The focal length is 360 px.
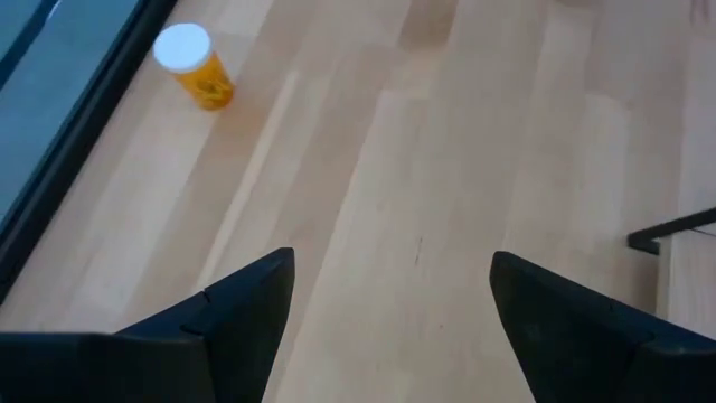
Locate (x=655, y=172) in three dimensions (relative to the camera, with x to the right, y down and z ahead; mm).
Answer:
(267, -29, 325)

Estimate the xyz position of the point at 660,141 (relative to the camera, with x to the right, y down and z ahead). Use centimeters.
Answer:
(27.9, -5.9, 33.4)

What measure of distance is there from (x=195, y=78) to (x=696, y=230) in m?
0.408

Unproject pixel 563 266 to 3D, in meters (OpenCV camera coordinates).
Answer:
(0.169, 0.052, 0.301)

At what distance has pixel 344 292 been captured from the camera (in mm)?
297

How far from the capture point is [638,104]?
1.132 ft

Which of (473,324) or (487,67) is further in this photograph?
(487,67)

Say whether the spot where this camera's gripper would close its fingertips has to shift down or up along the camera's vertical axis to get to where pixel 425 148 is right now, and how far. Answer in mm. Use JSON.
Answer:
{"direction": "up", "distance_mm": 71}

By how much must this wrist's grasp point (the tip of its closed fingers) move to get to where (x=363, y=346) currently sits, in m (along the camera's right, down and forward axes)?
(-0.009, 0.093, 0.176)

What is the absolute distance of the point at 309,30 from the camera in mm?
375

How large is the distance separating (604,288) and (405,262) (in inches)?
6.51

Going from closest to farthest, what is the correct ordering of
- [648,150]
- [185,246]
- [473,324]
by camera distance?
1. [473,324]
2. [185,246]
3. [648,150]

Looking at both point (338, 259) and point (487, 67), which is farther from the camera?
point (487, 67)

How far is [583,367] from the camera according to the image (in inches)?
2.68

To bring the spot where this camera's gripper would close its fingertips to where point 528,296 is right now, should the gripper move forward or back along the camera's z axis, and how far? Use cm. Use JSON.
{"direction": "back", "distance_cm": 2.4}

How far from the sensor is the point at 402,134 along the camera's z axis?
13.32 inches

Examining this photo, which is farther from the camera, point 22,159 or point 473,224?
point 22,159

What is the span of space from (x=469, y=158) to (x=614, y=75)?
0.176 m

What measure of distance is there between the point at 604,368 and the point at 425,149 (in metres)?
0.283

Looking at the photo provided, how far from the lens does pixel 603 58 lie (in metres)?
0.360

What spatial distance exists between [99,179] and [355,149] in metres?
0.236

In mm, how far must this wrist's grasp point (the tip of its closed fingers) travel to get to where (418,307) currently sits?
198

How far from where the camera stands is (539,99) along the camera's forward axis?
0.348m

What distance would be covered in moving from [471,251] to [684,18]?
1.126ft

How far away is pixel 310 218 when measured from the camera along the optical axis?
0.316 m

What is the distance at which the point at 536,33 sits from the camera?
0.371 meters

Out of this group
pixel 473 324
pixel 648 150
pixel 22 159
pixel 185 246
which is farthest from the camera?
pixel 22 159
